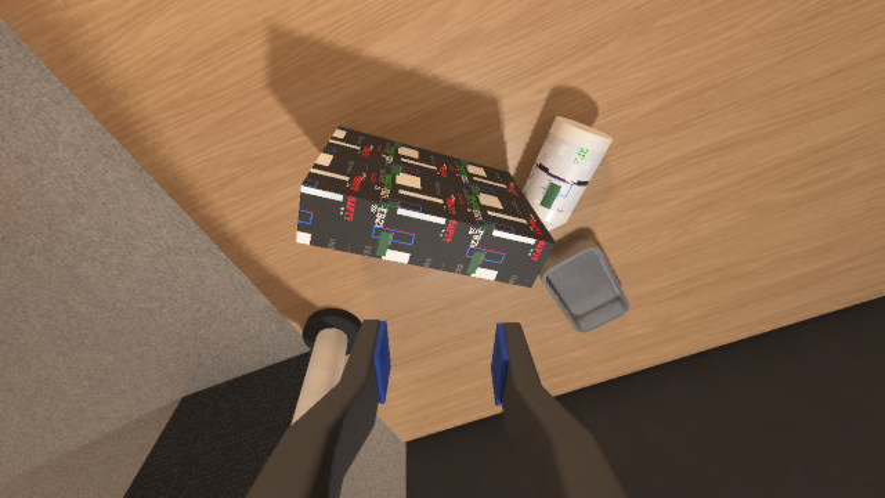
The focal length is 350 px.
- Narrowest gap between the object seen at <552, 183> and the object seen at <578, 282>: 2.0 in
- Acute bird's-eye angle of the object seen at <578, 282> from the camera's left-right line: 55°
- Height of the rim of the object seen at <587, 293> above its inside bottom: 1.1 in
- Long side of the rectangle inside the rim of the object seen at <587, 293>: 5.8 in
